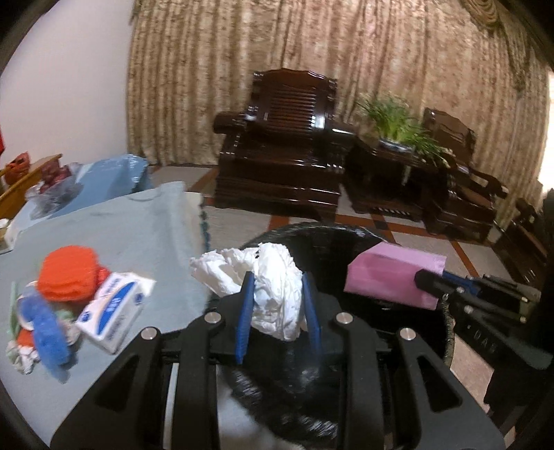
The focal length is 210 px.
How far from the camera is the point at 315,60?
1.424 metres

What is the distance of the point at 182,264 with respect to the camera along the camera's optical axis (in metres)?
0.271

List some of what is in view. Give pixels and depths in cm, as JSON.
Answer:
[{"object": "pale blue cloth", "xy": [114, 221], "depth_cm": 35.8}, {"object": "crumpled white plastic bag", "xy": [274, 287], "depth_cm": 11.0}]

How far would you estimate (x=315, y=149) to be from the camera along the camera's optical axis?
5.230 ft

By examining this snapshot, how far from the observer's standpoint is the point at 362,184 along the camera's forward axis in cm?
143.6

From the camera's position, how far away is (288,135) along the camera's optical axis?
5.267 ft

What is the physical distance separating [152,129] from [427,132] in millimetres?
2827

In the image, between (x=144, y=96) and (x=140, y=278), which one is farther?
(x=144, y=96)

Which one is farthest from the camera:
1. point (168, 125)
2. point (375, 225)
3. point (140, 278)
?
point (168, 125)

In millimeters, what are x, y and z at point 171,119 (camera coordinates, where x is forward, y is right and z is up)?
(1822, -1131, 1125)

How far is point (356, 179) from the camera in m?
1.554

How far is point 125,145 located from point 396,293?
2.805 metres

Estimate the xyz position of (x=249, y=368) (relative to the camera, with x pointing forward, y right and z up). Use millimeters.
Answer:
(171, -29, -136)

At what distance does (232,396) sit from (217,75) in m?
2.234

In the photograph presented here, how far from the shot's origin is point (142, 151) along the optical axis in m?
2.002

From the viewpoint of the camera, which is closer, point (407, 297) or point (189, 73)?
point (407, 297)

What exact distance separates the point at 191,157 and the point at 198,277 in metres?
2.254

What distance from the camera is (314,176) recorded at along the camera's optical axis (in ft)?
4.007
